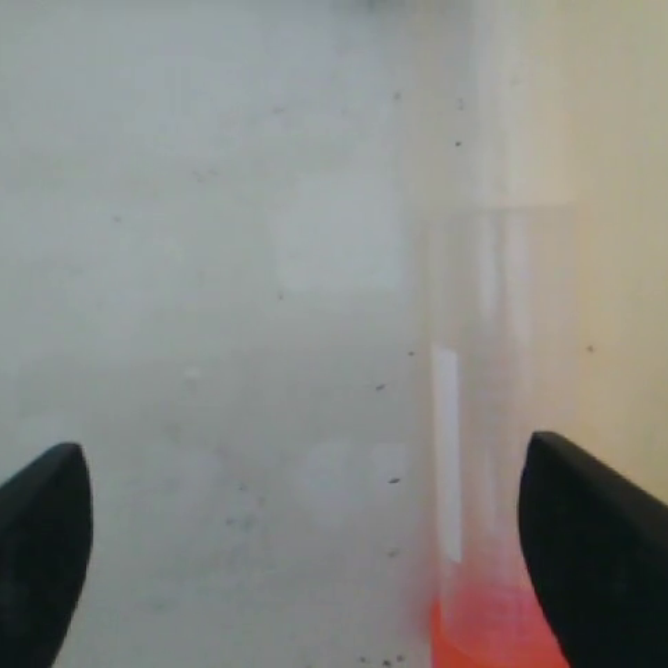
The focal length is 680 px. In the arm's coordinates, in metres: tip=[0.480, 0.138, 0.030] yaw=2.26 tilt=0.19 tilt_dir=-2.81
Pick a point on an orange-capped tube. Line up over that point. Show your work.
Orange-capped tube: at (462, 418)
Going straight down, the gripper lands at: (291, 420)
Error right in the picture ≈ 0.038 m
Error up in the picture ≈ 0.001 m
Picture right, in the arm's axes = (cos(yaw), sin(yaw)) = (cos(2.26), sin(2.26)) = (-0.636, 0.772)
Picture up, in the arm's axes = (-sin(yaw), cos(yaw)) = (-0.772, -0.636)
Move = error right · picture right + error up · picture up = 0.038 · (-0.636, 0.772) + 0.001 · (-0.772, -0.636) = (-0.025, 0.029) m
Target = tip + move = (0.480, 0.138) + (-0.025, 0.029) = (0.455, 0.167) m
Length of the move = √((-0.025)² + 0.029²) = 0.038 m
Lined up to begin with (within 0.02 m)? 0.038 ≥ 0.02, so no
